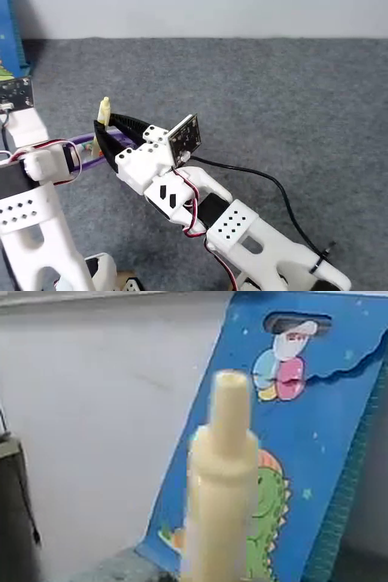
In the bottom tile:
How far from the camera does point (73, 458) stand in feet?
3.120

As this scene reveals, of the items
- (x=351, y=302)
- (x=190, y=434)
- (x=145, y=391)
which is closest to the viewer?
(x=351, y=302)

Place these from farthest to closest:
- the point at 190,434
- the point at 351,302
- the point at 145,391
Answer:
the point at 145,391, the point at 190,434, the point at 351,302

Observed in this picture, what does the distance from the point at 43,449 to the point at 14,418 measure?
9.3 cm

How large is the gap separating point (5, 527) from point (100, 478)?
41.3cm

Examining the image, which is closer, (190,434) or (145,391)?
(190,434)

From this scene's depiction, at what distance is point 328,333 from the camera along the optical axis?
1.698ft

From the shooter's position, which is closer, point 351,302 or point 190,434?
point 351,302

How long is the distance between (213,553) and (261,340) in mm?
470

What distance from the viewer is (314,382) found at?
518 millimetres

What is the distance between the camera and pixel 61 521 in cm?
104.6

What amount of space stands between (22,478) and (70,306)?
377mm

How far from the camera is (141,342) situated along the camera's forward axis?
74.5cm

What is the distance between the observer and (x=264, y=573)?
1.650 ft

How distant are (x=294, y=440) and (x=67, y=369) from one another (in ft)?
1.506

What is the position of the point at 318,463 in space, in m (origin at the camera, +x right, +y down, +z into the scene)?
(0.093, 0.020, 0.495)

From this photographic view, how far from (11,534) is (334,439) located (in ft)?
2.892

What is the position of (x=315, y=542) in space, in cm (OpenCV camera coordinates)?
(8.9, 7.7, 48.3)

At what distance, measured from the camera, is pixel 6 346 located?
40.38 inches

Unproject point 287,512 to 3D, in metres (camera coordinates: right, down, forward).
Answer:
(0.071, 0.058, 0.503)

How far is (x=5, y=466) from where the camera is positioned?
3.808ft

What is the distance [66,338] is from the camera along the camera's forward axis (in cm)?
87.8
